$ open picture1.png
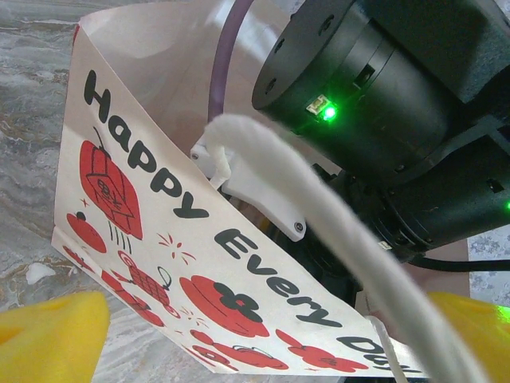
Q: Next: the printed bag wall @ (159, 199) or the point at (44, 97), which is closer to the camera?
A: the printed bag wall @ (159, 199)
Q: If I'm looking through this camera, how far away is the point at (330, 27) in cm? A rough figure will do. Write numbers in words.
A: nine centimetres
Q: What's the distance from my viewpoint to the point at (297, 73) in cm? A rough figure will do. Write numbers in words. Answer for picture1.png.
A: nine centimetres
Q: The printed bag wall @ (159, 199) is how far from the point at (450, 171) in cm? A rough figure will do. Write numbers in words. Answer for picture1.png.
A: twelve centimetres
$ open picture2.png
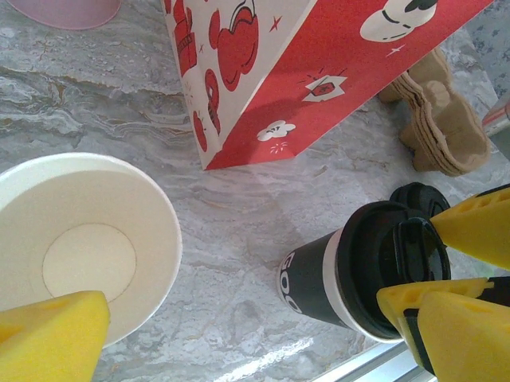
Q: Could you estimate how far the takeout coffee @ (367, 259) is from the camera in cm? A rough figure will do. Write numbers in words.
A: nineteen centimetres
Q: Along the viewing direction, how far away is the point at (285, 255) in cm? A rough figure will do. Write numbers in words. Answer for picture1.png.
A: thirteen centimetres
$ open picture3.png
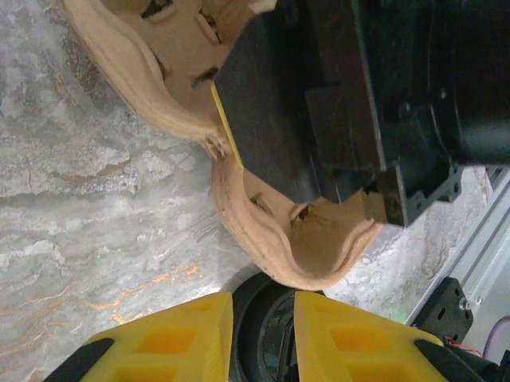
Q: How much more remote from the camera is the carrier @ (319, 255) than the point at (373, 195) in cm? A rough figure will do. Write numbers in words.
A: eleven centimetres
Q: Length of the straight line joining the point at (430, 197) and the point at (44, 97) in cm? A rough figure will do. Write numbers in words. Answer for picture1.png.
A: forty-one centimetres
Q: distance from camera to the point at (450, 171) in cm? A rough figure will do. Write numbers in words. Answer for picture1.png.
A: twelve centimetres
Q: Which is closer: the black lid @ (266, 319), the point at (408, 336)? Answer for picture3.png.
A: the point at (408, 336)
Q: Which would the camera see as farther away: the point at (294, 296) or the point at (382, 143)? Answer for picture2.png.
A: the point at (382, 143)
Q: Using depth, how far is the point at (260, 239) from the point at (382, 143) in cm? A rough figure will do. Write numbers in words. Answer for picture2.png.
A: twenty-three centimetres
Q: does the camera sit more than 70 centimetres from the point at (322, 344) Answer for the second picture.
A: no
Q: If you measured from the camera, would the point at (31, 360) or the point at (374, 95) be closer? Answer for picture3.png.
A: the point at (374, 95)
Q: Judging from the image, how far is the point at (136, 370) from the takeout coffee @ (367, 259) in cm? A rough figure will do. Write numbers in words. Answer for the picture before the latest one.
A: nineteen centimetres
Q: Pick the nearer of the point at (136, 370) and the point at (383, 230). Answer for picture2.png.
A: the point at (383, 230)
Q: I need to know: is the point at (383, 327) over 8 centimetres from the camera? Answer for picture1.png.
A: yes
